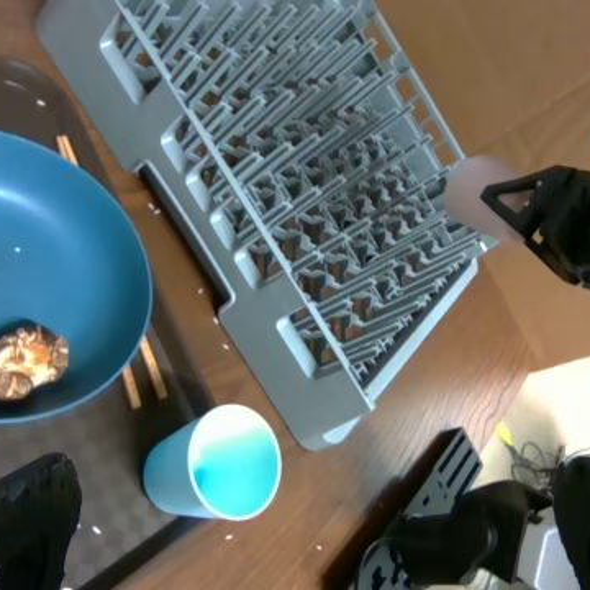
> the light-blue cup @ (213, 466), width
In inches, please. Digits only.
3.8
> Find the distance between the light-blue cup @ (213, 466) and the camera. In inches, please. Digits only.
16.2
